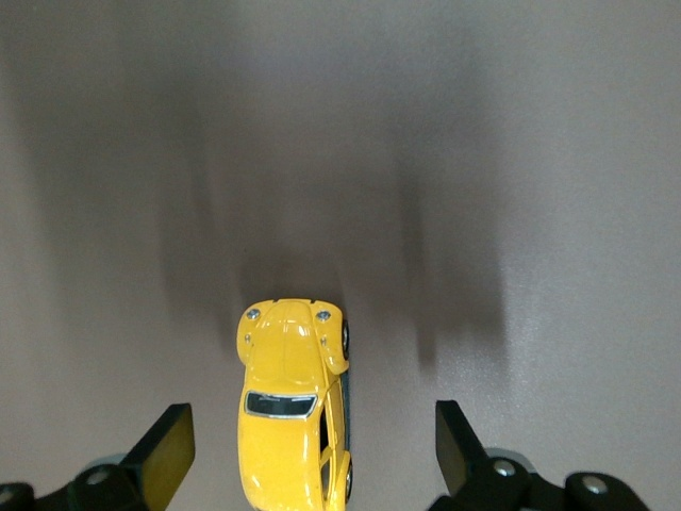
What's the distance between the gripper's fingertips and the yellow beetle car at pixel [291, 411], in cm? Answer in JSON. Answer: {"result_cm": 1.6}
